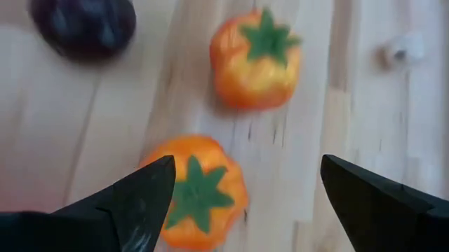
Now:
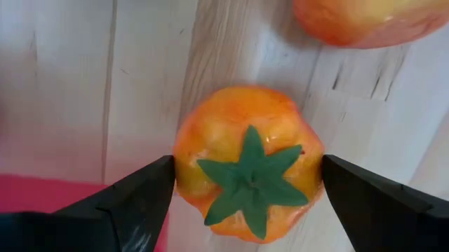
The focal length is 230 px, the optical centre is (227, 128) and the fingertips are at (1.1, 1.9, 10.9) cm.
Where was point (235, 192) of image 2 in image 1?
[185, 201]
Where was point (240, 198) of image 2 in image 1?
[188, 205]
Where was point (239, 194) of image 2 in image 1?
[188, 202]
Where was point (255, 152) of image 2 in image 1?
[197, 171]
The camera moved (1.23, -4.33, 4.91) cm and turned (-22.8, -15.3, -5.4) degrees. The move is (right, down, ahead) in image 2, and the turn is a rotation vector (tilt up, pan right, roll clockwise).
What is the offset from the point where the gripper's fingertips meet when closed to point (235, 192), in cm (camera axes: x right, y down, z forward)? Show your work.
Match in image 1: (185, 201)
Lens distortion: small
Corrected for the turn = (185, 201) rotated by (22.8, 15.3, 5.4) degrees = (246, 105)
Disparity in y = 105 - 192 = -87 px
Pixels from centre = 105 - 128 = -23 px
Depth = (focal length * move down - pixels from centre * move ahead) / disparity = (230 * (-4.33) - (-23) * 4.91) / (-87) = (-995.9 - (-112.93)) / (-87) = -882.97 / (-87) = 10.1 cm
Right of the camera = (x - centre x) * depth / focal length = (235 - 227) * 10.1 / 230 = 0.4 cm
Down from the camera = (y - centre y) * depth / focal length = (192 - 128) * 10.1 / 230 = 2.8 cm
Offset = (right, down, depth) - fingertips = (0.4, 2.8, 10.1) - (1.1, 1.9, 10.9) = (-0.7, 0.9, -0.8) cm
Between the fingers? yes
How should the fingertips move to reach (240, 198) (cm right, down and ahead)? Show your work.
Match in image 1: (188, 205)
Lens distortion: small
Corrected for the turn = (188, 205) rotated by (22.8, 15.3, 5.4) degrees = (249, 109)
Disparity in y = 109 - 198 = -89 px
Pixels from centre = 109 - 128 = -19 px
Depth = (focal length * move down - pixels from centre * move ahead) / disparity = (230 * (-4.33) - (-19) * 4.91) / (-89) = (-995.9 - (-93.29)) / (-89) = -902.61 / (-89) = 10.1 cm
Right of the camera = (x - centre x) * depth / focal length = (240 - 227) * 10.1 / 230 = 0.6 cm
Down from the camera = (y - centre y) * depth / focal length = (198 - 128) * 10.1 / 230 = 3.1 cm
Offset = (right, down, depth) - fingertips = (0.6, 3.1, 10.1) - (1.1, 1.9, 10.9) = (-0.5, 1.2, -0.8) cm
Between the fingers? yes
